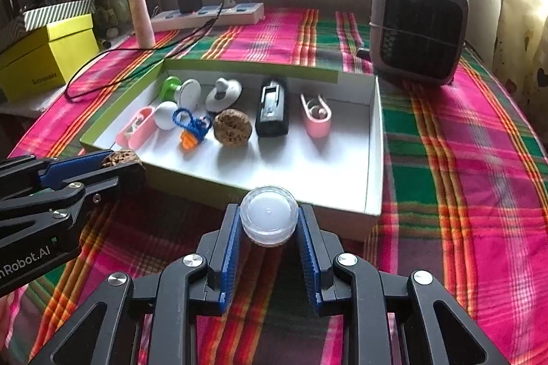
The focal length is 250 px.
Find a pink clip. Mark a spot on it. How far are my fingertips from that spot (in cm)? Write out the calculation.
Where the fingertips would meet: at (268, 218), depth ≈ 12.9 cm
Pink clip: at (317, 115), depth ≈ 22.2 cm
Ahead = object depth − fingertip depth = 22.2 − 12.9 = 9.3 cm
Right of the fingertips ≈ 4.5 cm
Down from the fingertips ≈ -6.6 cm
Total distance = √(ahead² + right² + down²) = √(9.3² + 4.5² + (-6.6)²) = 12.3 cm
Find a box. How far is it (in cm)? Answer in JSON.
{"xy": [335, 172], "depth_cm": 18.6}
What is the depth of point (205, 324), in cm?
11.8
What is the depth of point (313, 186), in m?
0.178
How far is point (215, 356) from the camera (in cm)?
10.3
